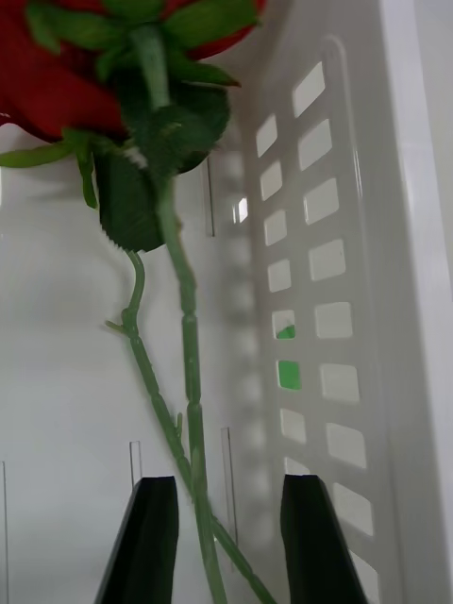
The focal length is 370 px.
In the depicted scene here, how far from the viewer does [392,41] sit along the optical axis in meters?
0.12

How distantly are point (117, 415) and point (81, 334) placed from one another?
4.3cm

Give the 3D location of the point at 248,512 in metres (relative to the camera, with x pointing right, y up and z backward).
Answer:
(0.014, -0.111, -0.195)

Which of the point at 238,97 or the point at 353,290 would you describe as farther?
the point at 238,97

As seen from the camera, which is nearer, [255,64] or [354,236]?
[354,236]

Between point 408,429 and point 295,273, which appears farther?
point 295,273

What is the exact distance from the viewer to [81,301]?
18.1 cm

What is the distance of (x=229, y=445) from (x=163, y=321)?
0.07 meters

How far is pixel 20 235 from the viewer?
0.576 feet

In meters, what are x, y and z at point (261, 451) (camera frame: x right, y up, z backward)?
(0.022, -0.081, -0.202)

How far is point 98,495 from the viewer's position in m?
0.17

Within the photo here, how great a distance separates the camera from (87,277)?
0.598 ft

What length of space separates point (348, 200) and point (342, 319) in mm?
47

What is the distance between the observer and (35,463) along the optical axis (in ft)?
0.55

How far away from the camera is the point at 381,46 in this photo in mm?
124

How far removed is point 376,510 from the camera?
13.6cm

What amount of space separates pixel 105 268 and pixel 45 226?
0.03m

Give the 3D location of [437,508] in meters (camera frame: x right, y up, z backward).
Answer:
(0.066, -0.063, -0.112)

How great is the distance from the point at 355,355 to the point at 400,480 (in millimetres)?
45

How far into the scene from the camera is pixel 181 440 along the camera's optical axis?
18.9 centimetres

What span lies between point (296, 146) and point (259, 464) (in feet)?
0.54
